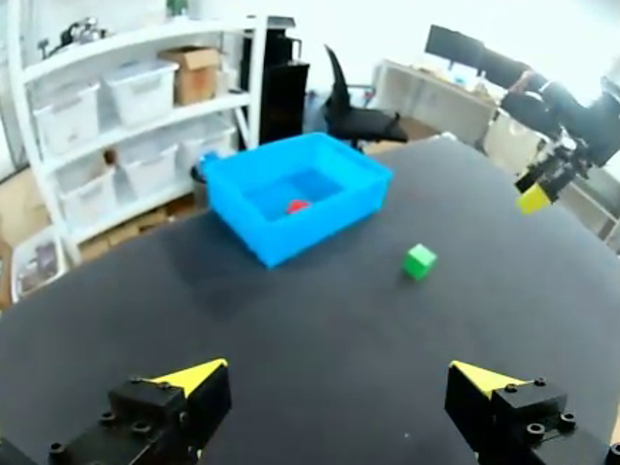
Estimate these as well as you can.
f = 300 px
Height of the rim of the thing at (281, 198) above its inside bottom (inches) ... 2.7
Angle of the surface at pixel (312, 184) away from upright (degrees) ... 88
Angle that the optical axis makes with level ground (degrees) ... 41
